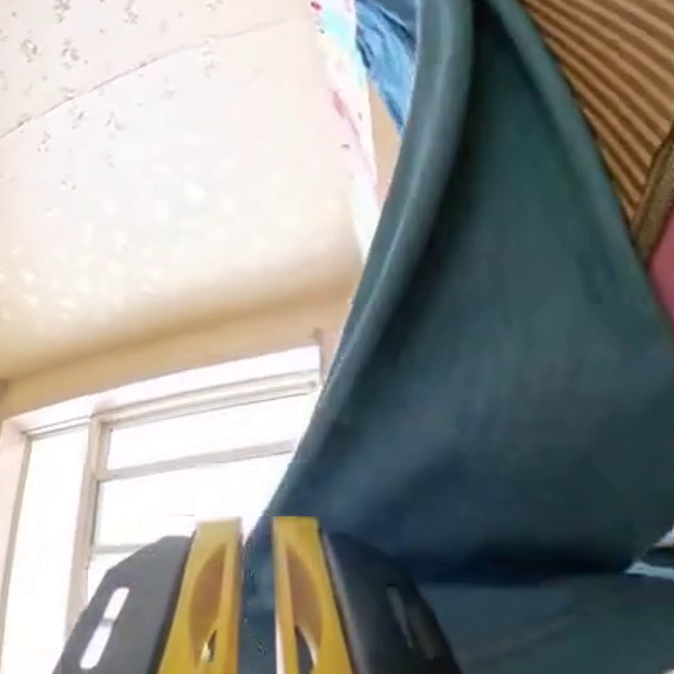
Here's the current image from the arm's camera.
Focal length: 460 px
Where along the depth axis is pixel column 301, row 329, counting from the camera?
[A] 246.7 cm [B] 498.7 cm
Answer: [A] 246.7 cm
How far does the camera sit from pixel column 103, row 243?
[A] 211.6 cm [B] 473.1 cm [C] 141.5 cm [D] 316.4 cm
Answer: [A] 211.6 cm
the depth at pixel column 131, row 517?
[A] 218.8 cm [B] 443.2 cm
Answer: [A] 218.8 cm
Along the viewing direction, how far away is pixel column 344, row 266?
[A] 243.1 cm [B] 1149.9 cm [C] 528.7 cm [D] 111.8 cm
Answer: [A] 243.1 cm
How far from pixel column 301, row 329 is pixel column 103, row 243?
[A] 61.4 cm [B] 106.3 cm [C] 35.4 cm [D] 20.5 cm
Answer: [B] 106.3 cm
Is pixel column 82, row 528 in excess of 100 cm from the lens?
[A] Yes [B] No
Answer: [A] Yes
